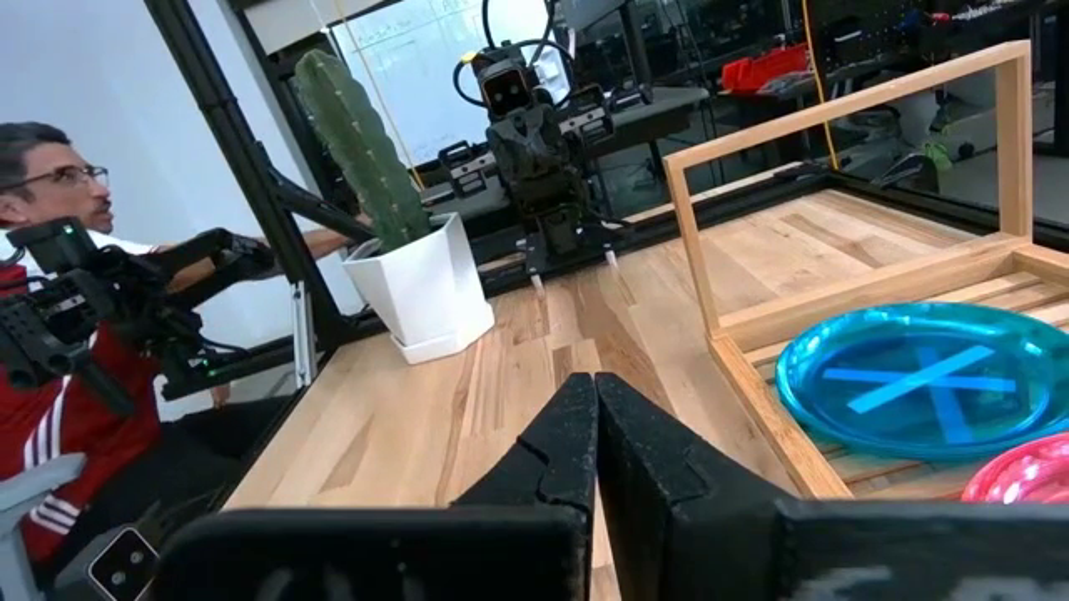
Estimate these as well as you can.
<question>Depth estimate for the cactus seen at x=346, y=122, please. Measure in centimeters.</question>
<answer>Approximately 56.3 centimeters.</answer>
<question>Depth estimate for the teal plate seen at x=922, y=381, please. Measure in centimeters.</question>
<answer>Approximately 33.9 centimeters.</answer>
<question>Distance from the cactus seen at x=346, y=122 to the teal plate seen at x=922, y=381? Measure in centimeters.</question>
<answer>55.0 centimeters</answer>
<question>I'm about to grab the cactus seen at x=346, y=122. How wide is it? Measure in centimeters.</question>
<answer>Somewhere near 6.1 centimeters.</answer>
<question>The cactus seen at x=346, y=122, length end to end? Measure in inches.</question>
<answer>I'd guess 8.6 inches.</answer>
